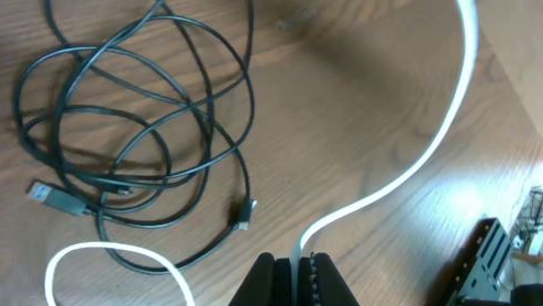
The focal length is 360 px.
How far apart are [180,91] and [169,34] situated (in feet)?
0.216

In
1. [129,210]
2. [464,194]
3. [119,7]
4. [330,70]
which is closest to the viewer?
[129,210]

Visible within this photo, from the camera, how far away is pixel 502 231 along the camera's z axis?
569 mm

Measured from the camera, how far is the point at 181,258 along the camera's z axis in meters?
0.332

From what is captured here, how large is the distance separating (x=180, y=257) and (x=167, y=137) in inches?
4.47

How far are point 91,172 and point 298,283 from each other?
0.258m

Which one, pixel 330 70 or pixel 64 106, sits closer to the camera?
pixel 64 106

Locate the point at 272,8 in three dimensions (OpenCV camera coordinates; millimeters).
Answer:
(1, -189, 465)

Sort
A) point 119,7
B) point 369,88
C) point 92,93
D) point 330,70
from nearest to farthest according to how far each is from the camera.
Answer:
1. point 92,93
2. point 119,7
3. point 330,70
4. point 369,88

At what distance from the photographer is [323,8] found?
0.515m

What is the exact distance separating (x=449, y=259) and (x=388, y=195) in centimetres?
14.6

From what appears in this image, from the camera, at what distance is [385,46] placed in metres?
0.566

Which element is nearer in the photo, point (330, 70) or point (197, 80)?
point (197, 80)

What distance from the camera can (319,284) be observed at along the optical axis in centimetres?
7.4

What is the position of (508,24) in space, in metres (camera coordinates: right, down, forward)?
(0.511, -0.276, 0.727)

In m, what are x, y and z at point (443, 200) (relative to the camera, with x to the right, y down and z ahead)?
(0.269, 0.075, 0.542)

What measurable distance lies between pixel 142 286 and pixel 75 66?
0.202 m

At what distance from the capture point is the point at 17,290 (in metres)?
0.270

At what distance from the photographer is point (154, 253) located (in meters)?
0.320

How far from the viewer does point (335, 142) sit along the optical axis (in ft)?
1.508

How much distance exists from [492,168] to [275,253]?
494mm

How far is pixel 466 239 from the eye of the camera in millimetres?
548

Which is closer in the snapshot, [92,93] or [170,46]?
[92,93]
